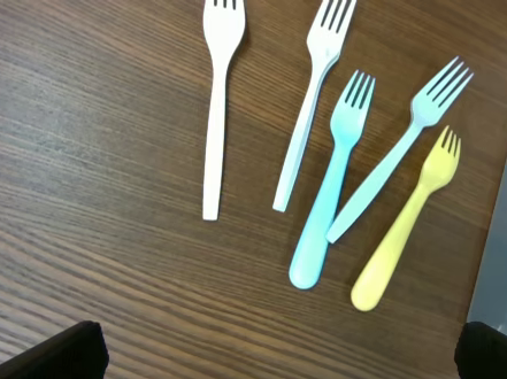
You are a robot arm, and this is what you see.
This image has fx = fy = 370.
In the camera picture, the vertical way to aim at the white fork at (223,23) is up.
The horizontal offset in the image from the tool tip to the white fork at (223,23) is 1.6 inches left.
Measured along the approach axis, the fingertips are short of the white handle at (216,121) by 7.0 inches.
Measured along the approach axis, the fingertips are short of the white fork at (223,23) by 8.0 inches.
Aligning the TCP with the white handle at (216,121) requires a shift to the left.
